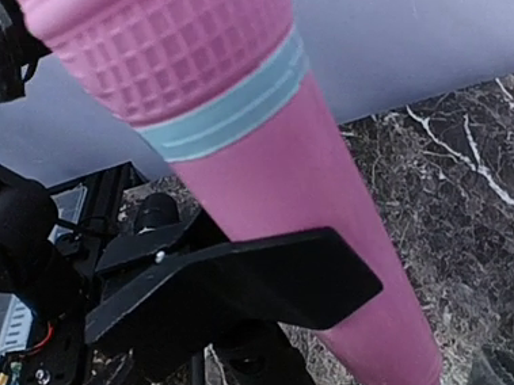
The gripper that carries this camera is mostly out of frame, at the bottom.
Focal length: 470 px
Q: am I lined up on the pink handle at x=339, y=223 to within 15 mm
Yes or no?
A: No
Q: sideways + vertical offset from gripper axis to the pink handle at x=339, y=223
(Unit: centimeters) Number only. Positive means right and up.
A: [0.6, 3.1]
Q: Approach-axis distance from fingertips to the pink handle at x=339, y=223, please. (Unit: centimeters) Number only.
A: 1.8
